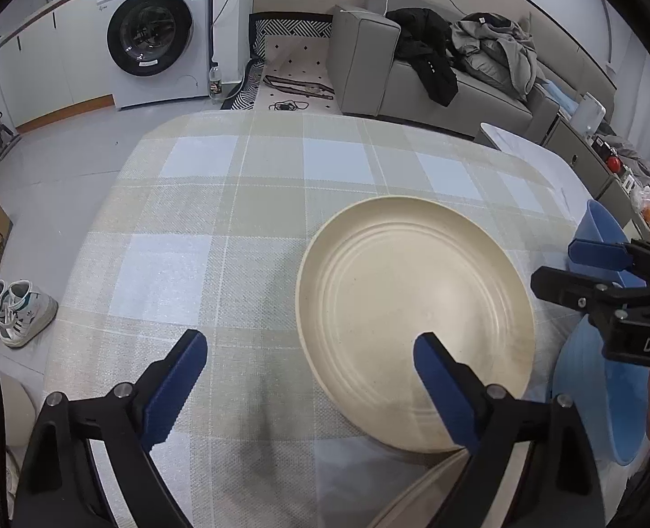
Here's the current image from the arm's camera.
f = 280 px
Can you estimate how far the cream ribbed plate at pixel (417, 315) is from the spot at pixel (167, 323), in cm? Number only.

21.1

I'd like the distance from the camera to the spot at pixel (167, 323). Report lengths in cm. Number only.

19.3

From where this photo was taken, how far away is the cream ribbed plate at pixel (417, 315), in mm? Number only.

231

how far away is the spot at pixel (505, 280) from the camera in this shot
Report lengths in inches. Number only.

10.0

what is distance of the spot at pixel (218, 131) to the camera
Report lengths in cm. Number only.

34.8

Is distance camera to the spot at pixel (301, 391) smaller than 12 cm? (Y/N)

N

